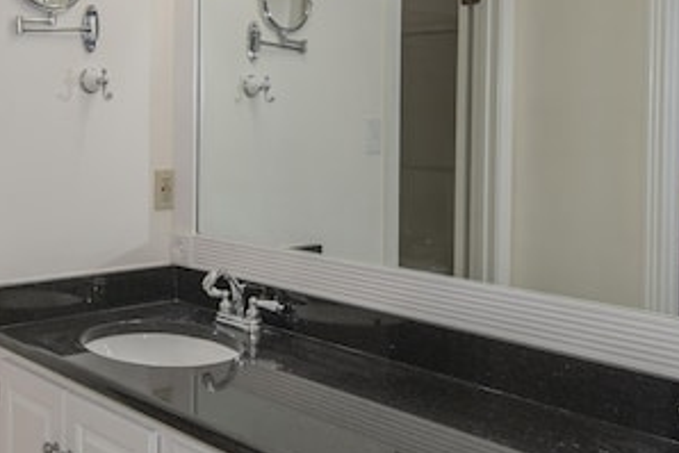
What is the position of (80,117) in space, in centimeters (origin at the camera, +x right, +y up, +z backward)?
(-66, 28, -230)

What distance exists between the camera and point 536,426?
1.62 m

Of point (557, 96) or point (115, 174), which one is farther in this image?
point (115, 174)

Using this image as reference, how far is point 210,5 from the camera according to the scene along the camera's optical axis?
2.42m

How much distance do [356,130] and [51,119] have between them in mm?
760

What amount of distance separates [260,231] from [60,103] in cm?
60

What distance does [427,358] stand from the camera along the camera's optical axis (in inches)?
76.7

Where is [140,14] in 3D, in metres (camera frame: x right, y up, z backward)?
(-0.53, 0.57, -2.40)

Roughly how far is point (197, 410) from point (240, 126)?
3.21 feet

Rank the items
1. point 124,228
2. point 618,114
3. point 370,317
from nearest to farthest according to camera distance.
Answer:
point 618,114
point 370,317
point 124,228

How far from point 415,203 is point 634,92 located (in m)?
0.52

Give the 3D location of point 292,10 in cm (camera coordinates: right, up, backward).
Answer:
(-12, 54, -228)

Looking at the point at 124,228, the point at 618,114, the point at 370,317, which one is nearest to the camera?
the point at 618,114

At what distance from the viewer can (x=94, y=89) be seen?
2307 millimetres

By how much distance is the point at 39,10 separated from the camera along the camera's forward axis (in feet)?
7.11

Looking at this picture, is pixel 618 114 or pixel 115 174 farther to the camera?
pixel 115 174

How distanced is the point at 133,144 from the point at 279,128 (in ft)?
1.34

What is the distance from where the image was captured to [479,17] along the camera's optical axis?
74.3 inches

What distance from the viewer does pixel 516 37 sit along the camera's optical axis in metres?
1.84

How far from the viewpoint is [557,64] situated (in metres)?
1.77

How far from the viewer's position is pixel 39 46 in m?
2.18

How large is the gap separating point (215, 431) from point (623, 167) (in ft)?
2.74

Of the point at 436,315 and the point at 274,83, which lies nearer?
the point at 436,315
